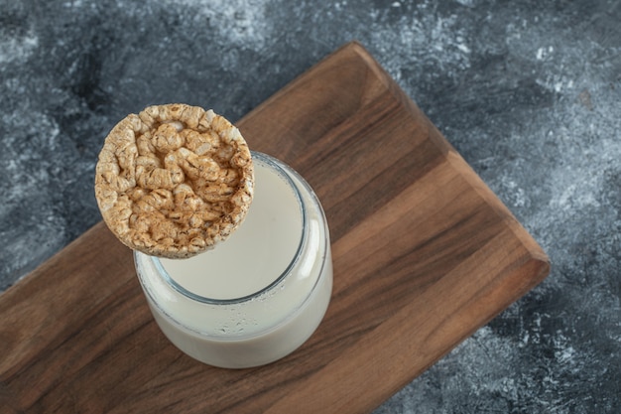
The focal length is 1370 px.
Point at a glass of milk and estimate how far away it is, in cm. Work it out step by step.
Location: (249, 279)
Endpoints: (182, 348), (318, 202)
Span in the image = √((318 − 182)² + (348 − 202)²) = 200 px
True span ≈ 10.0 cm
Depth = focal length × true span / span in the image = 1370 × 10.0 / 200 = 68.5 cm
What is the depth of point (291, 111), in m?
0.778
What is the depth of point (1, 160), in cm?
88.0
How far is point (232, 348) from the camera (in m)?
0.699
